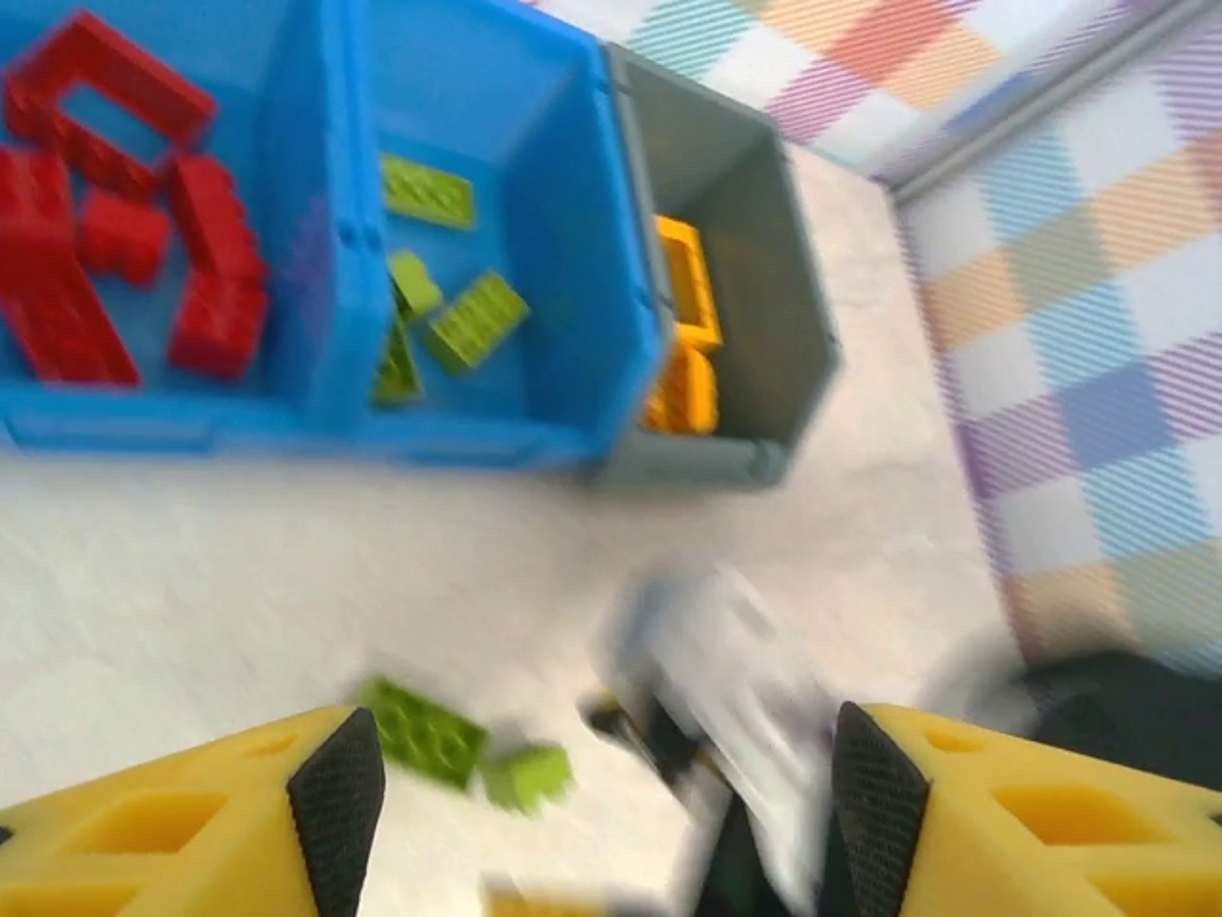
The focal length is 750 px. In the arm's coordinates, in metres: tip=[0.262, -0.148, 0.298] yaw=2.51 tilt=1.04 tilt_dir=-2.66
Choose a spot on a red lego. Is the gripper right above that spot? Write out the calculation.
Red lego: pixel (121, 234)
Where the gripper would land: (179, 782)
Gap right in the image ≈ -0.074 m
Gap up in the image ≈ 0.217 m
Image right, in the arm's axes = (cos(yaw), sin(yaw)) = (cos(2.51), sin(2.51)) = (-0.807, 0.590)
Image up, in the arm's axes = (-sin(yaw), cos(yaw)) = (-0.590, -0.807)
Move = gap right · image right + gap up · image up = -0.074 · (-0.807, 0.590) + 0.217 · (-0.590, -0.807) = (-0.068, -0.219) m
Target = tip + move = (0.262, -0.148) + (-0.068, -0.219) = (0.194, -0.367) m
Distance to move = √((-0.068)² + (-0.219)²) = 0.229 m
Lined up (within 0.02 m)? 0.229 ≥ 0.02, so no
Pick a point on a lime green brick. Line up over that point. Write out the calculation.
Lime green brick: pixel (422, 191)
Where the gripper would land: (179, 782)
Gap right in the image ≈ 0.060 m
Gap up in the image ≈ 0.325 m
Image right, in the arm's axes = (cos(yaw), sin(yaw)) = (cos(2.51), sin(2.51)) = (-0.807, 0.590)
Image up, in the arm's axes = (-sin(yaw), cos(yaw)) = (-0.590, -0.807)
Move = gap right · image right + gap up · image up = 0.060 · (-0.807, 0.590) + 0.325 · (-0.590, -0.807) = (-0.240, -0.227) m
Target = tip + move = (0.262, -0.148) + (-0.240, -0.227) = (0.022, -0.375) m
Distance to move = √((-0.240)² + (-0.227)²) = 0.330 m
Lined up before moving (within 0.02 m)? 0.330 ≥ 0.02, so no
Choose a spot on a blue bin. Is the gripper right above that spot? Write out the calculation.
Blue bin: pixel (485, 90)
Where the gripper would land: (179, 782)
Gap right in the image ≈ 0.073 m
Gap up in the image ≈ 0.377 m
Image right, in the arm's axes = (cos(yaw), sin(yaw)) = (cos(2.51), sin(2.51)) = (-0.807, 0.590)
Image up, in the arm's axes = (-sin(yaw), cos(yaw)) = (-0.590, -0.807)
Move = gap right · image right + gap up · image up = 0.073 · (-0.807, 0.590) + 0.377 · (-0.590, -0.807) = (-0.281, -0.261) m
Target = tip + move = (0.262, -0.148) + (-0.281, -0.261) = (-0.019, -0.409) m
Distance to move = √((-0.281)² + (-0.261)²) = 0.384 m
Lined up (within 0.02 m)? 0.384 ≥ 0.02, so no
